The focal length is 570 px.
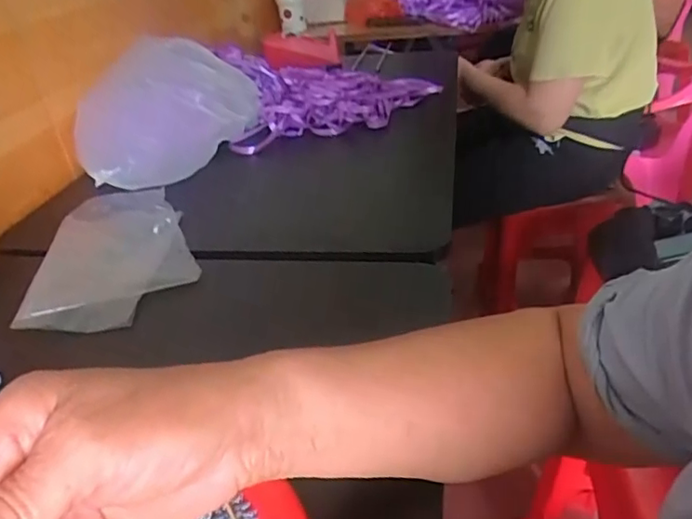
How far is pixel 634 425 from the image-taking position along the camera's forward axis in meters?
0.299

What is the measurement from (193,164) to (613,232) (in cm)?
73.9

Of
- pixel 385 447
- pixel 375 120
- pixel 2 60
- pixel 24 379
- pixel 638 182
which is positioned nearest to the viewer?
pixel 24 379

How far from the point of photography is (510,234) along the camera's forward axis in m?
1.253

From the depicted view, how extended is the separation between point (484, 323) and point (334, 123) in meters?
0.528

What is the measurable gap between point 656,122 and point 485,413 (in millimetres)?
1852

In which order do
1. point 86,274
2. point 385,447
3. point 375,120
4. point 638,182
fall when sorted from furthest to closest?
point 638,182
point 375,120
point 86,274
point 385,447

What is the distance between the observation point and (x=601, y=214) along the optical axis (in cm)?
121.8

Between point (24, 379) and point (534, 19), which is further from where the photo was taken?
point (534, 19)

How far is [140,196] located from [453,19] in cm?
116.7

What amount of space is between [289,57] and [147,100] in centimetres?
47.9

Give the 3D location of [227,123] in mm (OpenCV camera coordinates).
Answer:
(-157, -180, 752)

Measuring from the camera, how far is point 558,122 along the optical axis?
3.626ft

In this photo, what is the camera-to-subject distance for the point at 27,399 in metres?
0.209

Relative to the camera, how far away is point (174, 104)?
70.9 centimetres

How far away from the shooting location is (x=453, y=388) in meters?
0.297

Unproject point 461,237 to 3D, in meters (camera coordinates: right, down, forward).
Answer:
(0.326, -0.062, 1.592)

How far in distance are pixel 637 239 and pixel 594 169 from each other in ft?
0.796

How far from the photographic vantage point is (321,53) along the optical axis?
1090mm

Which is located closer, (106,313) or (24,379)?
(24,379)

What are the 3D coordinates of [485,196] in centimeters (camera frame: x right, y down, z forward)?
(33.1, -14.9, 134.4)

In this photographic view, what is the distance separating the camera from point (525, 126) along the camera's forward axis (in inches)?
43.89

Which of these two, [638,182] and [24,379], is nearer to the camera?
[24,379]
